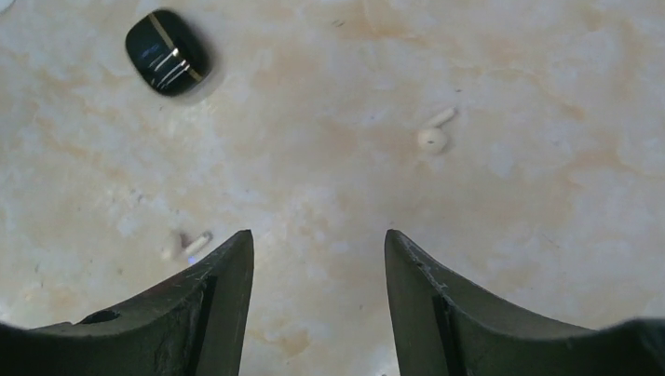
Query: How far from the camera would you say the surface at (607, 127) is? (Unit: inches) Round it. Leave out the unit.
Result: 9
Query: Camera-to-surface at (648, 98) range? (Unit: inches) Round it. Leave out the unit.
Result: 9
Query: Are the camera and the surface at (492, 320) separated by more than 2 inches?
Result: yes
